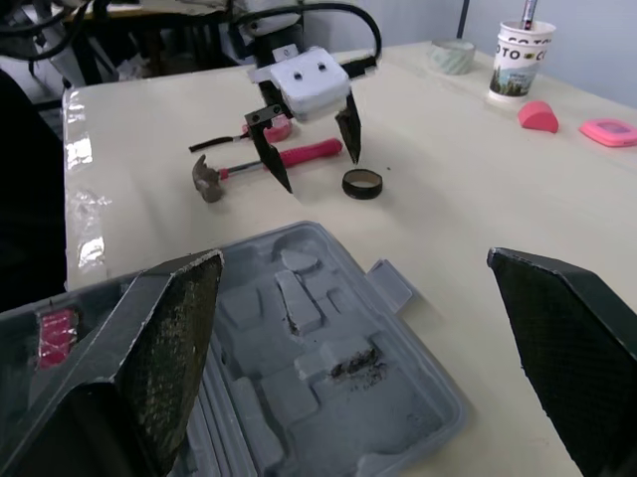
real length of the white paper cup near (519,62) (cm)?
Maybe 8.0 cm.
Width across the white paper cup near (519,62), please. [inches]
I'd say 2.3 in.
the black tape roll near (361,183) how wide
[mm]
It's about 39 mm across.
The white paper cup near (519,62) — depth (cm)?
Around 52.5 cm.
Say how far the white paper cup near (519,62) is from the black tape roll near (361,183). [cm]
Best guess: 32.1 cm.
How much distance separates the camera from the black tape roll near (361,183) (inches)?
15.7 in from the camera.
